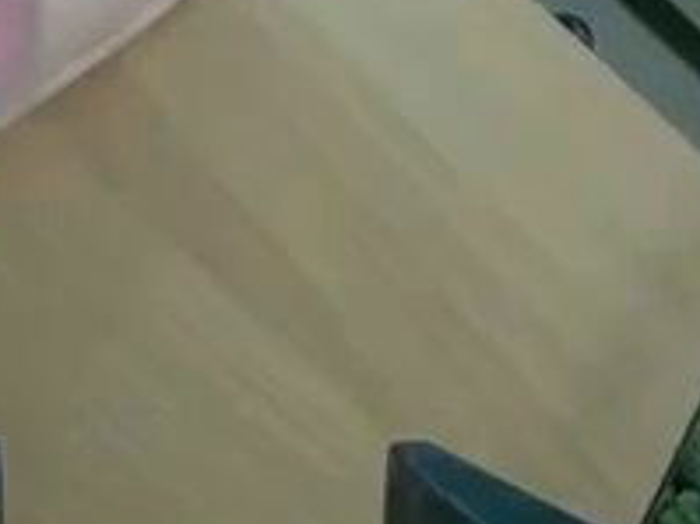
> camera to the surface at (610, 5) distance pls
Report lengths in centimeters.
183.8 cm
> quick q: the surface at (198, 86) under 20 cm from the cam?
no
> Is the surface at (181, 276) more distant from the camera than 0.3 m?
no
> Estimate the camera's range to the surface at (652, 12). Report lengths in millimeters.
1877 mm
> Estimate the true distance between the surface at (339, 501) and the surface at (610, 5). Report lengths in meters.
1.701 m
